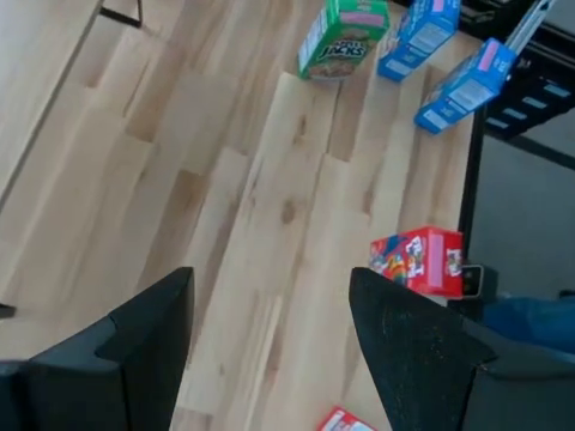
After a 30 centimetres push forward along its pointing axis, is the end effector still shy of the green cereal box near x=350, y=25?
yes
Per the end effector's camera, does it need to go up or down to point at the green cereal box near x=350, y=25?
Looks like up.
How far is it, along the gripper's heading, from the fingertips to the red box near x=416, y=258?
Approximately 29 centimetres.
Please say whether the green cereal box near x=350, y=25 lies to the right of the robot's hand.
yes
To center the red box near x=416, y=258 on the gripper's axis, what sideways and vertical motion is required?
Move the gripper 18 centimetres to the right and 13 centimetres down.
